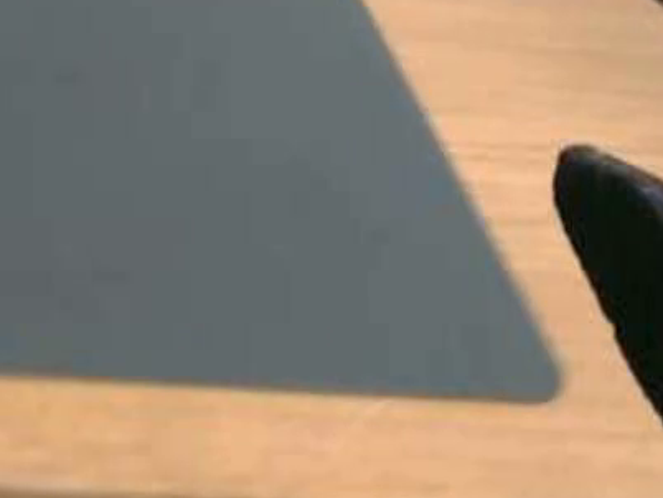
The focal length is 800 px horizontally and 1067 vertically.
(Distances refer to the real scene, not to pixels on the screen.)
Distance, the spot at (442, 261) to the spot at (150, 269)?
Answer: As the crow flies, the spot at (442, 261) to the spot at (150, 269) is 0.115 m.
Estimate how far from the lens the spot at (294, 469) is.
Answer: Measured from the camera, the spot at (294, 469) is 0.243 m away.
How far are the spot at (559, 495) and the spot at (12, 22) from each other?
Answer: The real-world distance between the spot at (559, 495) and the spot at (12, 22) is approximately 0.342 m.
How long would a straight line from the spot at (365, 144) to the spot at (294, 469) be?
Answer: The vector from the spot at (365, 144) to the spot at (294, 469) has a length of 0.176 m.
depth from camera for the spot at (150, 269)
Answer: The spot at (150, 269) has a depth from the camera of 0.296 m.
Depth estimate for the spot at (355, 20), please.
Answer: Looking through the camera, the spot at (355, 20) is about 0.518 m away.
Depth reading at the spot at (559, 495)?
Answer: Seen from the camera, the spot at (559, 495) lies at a depth of 0.257 m.
